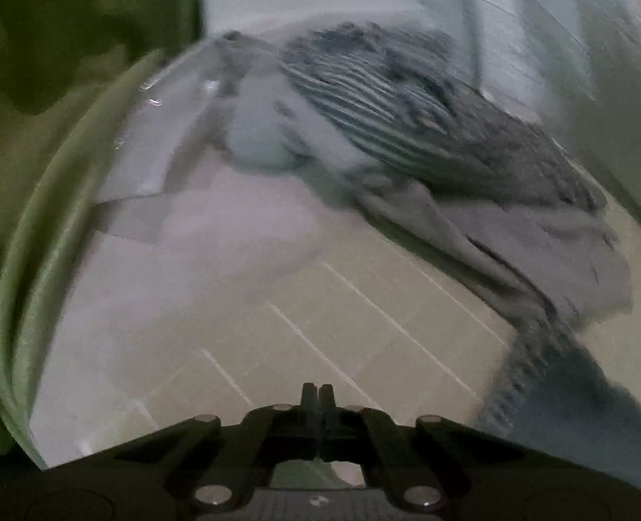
(1) Please give distance of the spot at pixel (477, 157) from the spot at pixel (118, 344). Report lengths in centimeters.
Solution: Roughly 28.9 cm
(2) how far past the spot at pixel (112, 318) is the spot at pixel (477, 157), depth-wise
Report lengths in centimeters.
Solution: Roughly 8.5 cm
(3) Next, the distance between the spot at pixel (539, 177) and the spot at pixel (49, 345). Report lengths in centimeters.
Solution: Roughly 43.0 cm
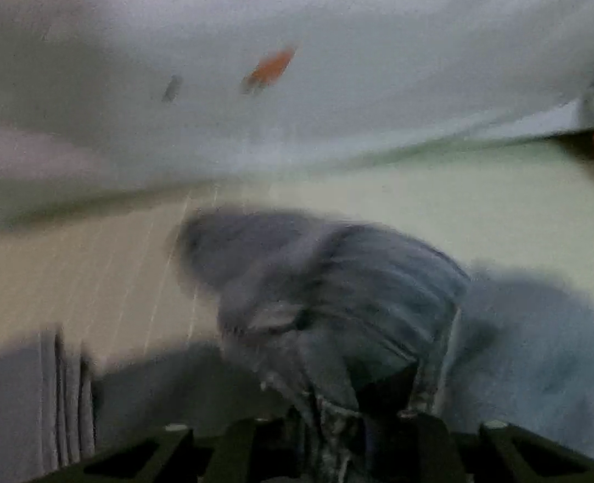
(4) Please give distance of the spot at pixel (116, 399) from the spot at pixel (435, 467). Report lengths in centimeters.
Solution: Roughly 23.8 cm
(5) how far past the spot at pixel (116, 399) is the spot at pixel (566, 43), depth-wise
Report lengths in centimeters.
Solution: Roughly 18.8 cm
(6) Next, the distance between the spot at pixel (566, 43) and the spot at pixel (143, 184). Report lengths in centimeters.
Solution: Roughly 61.1 cm
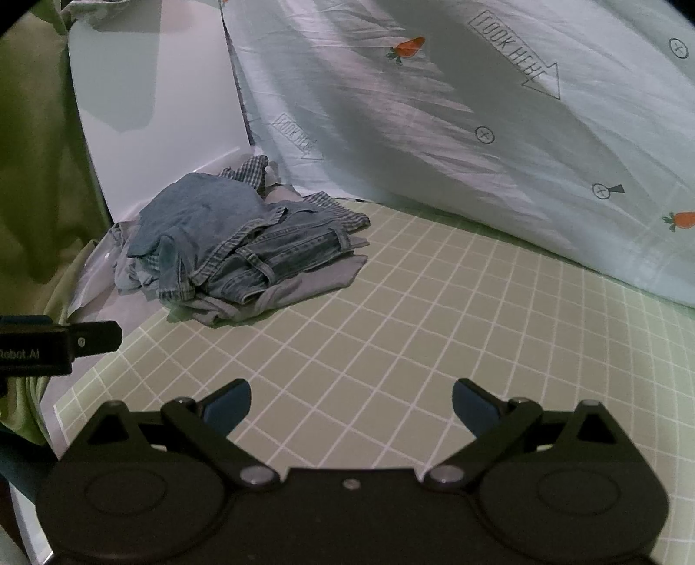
(7) Please give distance of the spot at pixel (359, 446) from the spot at pixel (234, 332). Report lengths in centimeters.
Solution: Roughly 20.8 cm
(8) how far past the spot at pixel (359, 446) is the spot at pixel (441, 256), depth-wise
Report lengths in centimeters.
Solution: Roughly 20.9 cm
(9) Next, the distance between the spot at pixel (441, 256) and the spot at pixel (437, 380). Report lengths in centimeters.
Solution: Roughly 22.2 cm
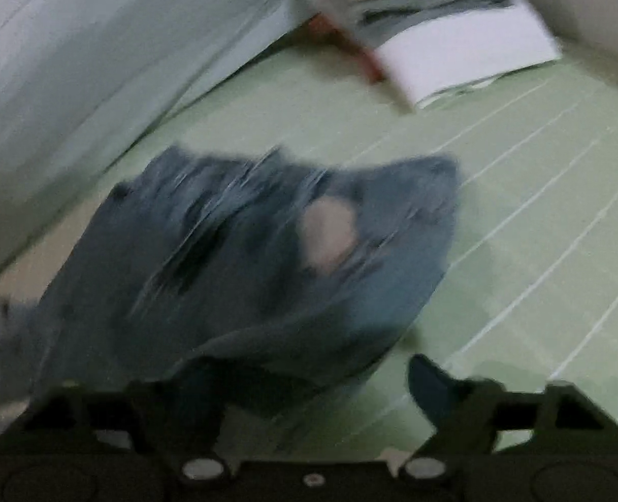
(10) Please give distance of the spot at pixel (140, 157) from the spot at pixel (401, 65). Report lengths in centimeters.
Solution: Roughly 35.5 cm
(11) how far past the spot at pixel (559, 175) is the spot at pixel (401, 65), depth-wise
Report lengths in centimeters.
Solution: Roughly 8.5 cm
(12) Next, the distance between the spot at pixel (604, 127) and the spot at pixel (57, 77). Report lengths in centimeters.
Solution: Roughly 58.1 cm
